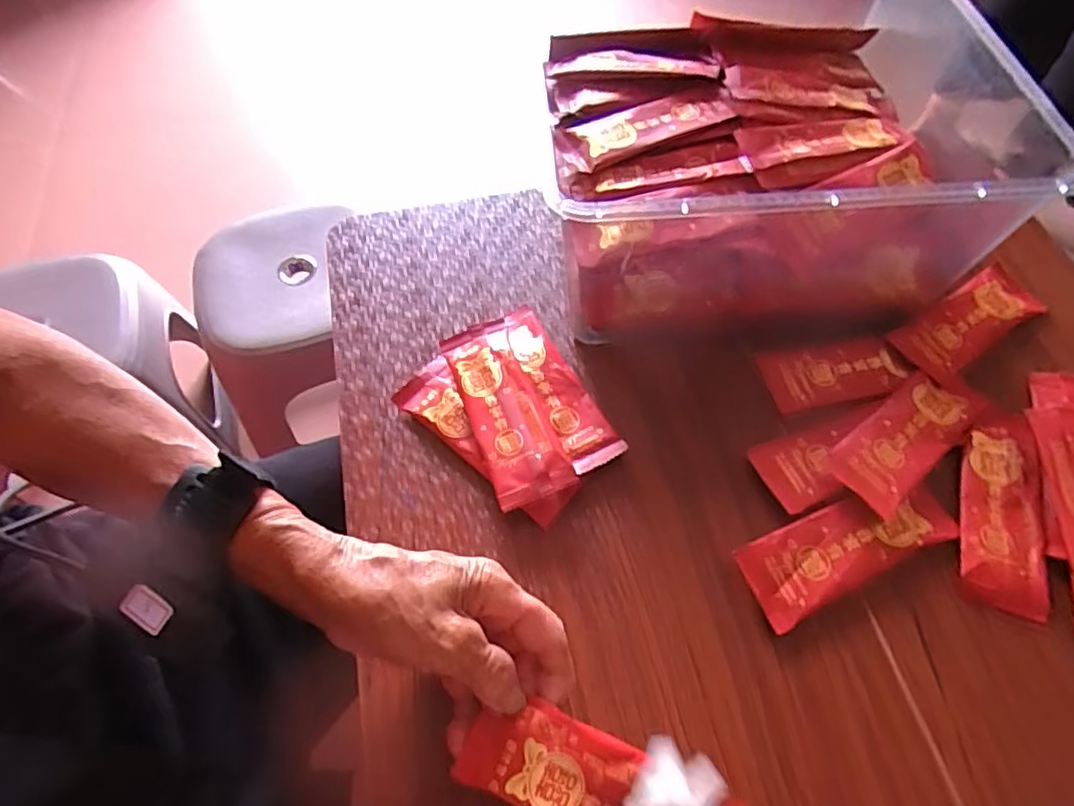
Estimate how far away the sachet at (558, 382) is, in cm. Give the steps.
Endpoints: (512, 313), (605, 465)
Real span ≈ 12.0 cm
Apparent span = √((605 − 512)² + (465 − 313)²) = 178 px
Focal length ≈ 640 px
Depth = focal length × real span ÷ apparent span = 640 × 12.0 ÷ 178 = 43.1 cm
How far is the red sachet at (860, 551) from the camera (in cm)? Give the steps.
Endpoints: (754, 596), (933, 495)
Real span ≈ 12.0 cm
Apparent span = √((933 − 754)² + (596 − 495)²) = 206 px
Depth = focal length × real span ÷ apparent span = 640 × 12.0 ÷ 206 = 37.3 cm
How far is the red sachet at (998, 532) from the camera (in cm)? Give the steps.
Endpoints: (1002, 415), (1017, 617)
Real span ≈ 12.3 cm
Apparent span = √((1017 − 1002)² + (617 − 415)²) = 203 px
Depth = focal length × real span ÷ apparent span = 640 × 12.3 ÷ 203 = 38.8 cm
